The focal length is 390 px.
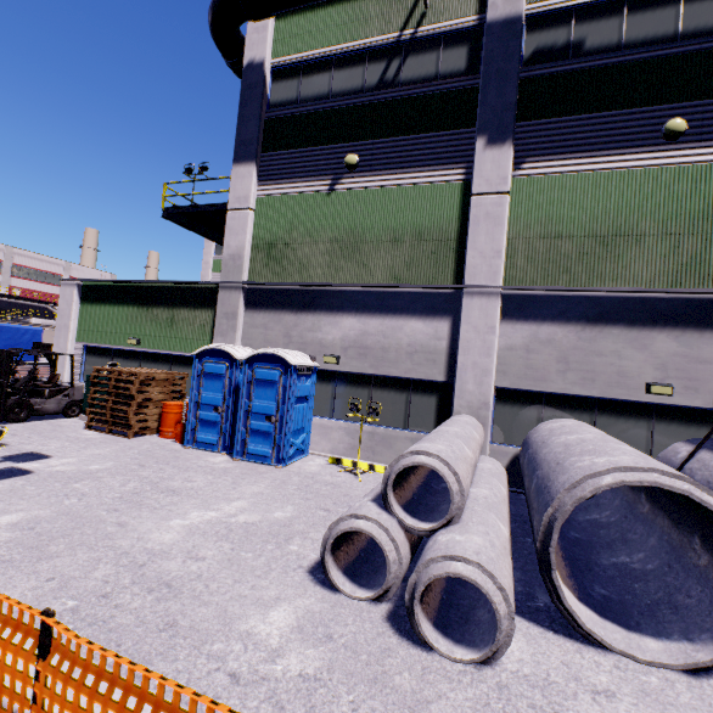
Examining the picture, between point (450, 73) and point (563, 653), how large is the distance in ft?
43.4

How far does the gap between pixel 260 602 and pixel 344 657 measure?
1.20m

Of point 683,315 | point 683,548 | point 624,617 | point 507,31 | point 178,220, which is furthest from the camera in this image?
point 178,220

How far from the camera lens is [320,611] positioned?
437 centimetres

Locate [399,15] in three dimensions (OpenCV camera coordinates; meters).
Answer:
(1.30, -10.28, 11.58)

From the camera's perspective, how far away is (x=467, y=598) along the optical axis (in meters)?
4.79

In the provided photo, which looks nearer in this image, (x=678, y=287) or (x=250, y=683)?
(x=250, y=683)

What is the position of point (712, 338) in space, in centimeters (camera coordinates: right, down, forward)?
(787, -39, 855)

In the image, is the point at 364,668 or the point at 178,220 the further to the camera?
the point at 178,220

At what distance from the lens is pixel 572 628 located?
14.7 feet

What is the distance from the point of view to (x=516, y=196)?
10.1 meters

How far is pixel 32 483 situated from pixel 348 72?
44.8 ft

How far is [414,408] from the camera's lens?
10.9m

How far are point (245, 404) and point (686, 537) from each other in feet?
29.4

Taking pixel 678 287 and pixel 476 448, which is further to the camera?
pixel 678 287

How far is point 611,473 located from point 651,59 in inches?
421

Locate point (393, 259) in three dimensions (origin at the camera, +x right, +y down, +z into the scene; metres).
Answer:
(1.08, -2.81, 11.24)

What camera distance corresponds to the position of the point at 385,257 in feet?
37.2

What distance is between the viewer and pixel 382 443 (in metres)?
11.1

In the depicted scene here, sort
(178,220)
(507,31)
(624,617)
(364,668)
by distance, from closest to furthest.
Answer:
1. (364,668)
2. (624,617)
3. (507,31)
4. (178,220)

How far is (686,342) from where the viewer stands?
343 inches

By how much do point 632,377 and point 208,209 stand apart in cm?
1383

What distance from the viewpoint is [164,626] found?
3.92m
